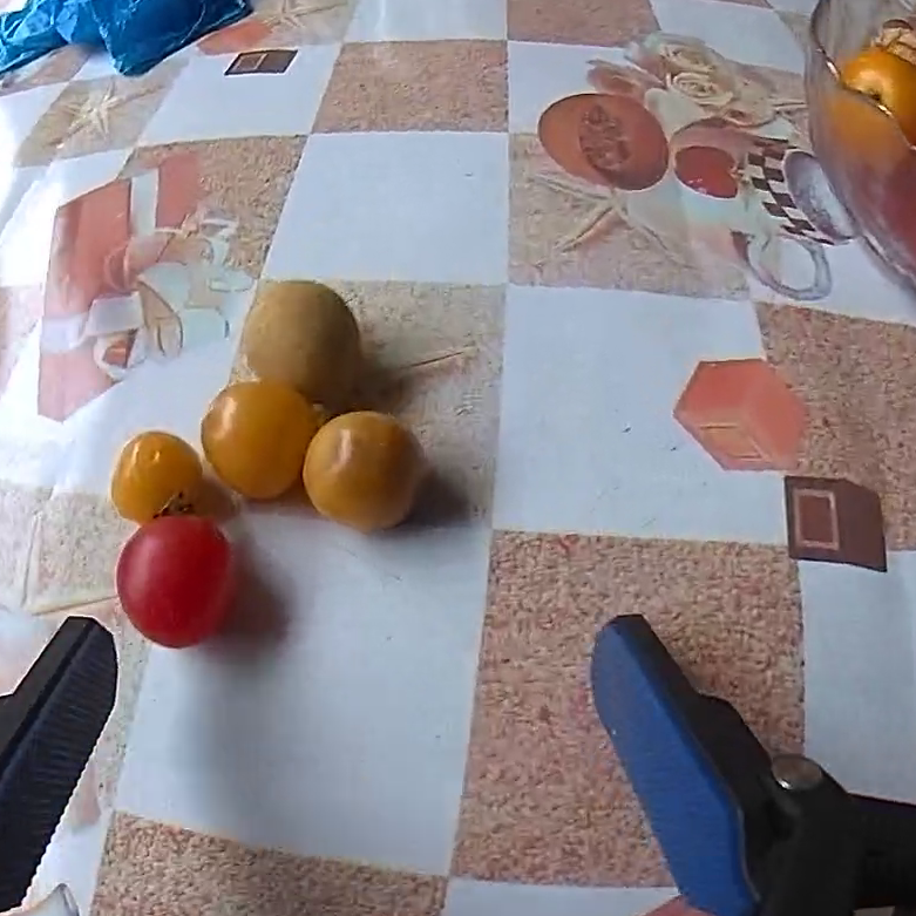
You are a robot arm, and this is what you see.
Q1. Which border of the image, right or left, is farther from the tan fruit seen at column 300, row 338?
1. left
2. right
A1. 2.

Q2. In a NumPy image array indexed as img[row, col] with row 0 at the top, is the row index of the red tomato seen at column 177, row 560 smaller than that of the tan fruit seen at column 300, row 338?
1. no
2. yes
A2. 1.

Q3. In a left-to-right mirrored copy of this picture, which half holds the yellow fruit seen at column 255, row 433: left or right?
1. right
2. left
A3. 1.

